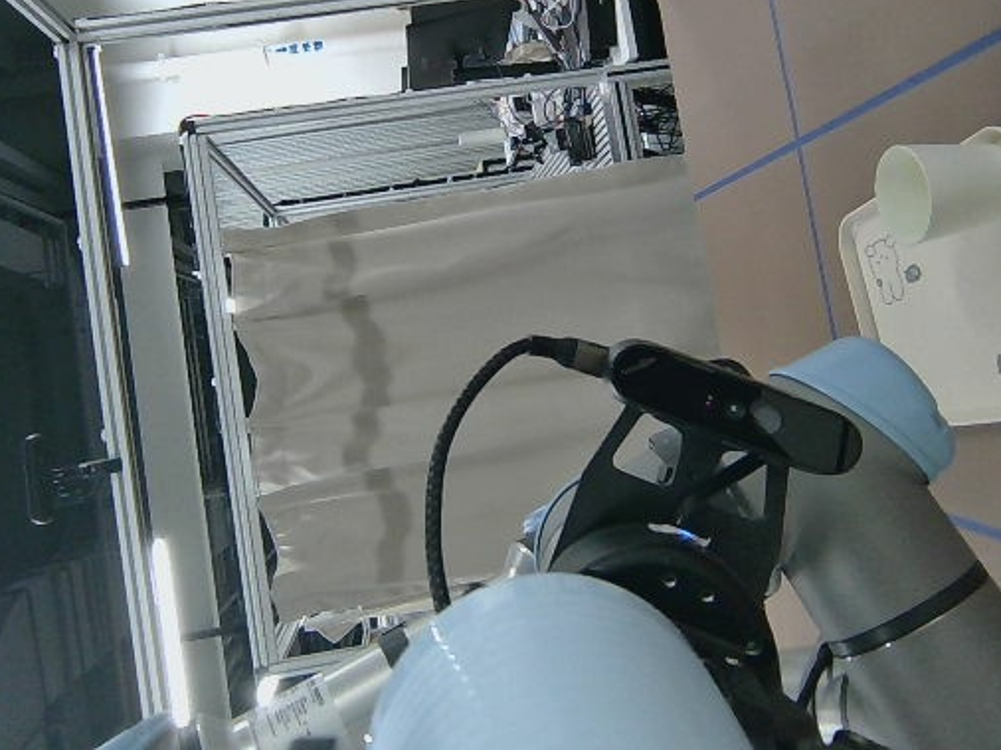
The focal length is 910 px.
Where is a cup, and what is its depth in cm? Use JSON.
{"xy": [940, 190], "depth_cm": 65.4}
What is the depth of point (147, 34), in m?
1.407
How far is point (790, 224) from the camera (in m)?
1.102
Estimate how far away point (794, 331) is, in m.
1.136
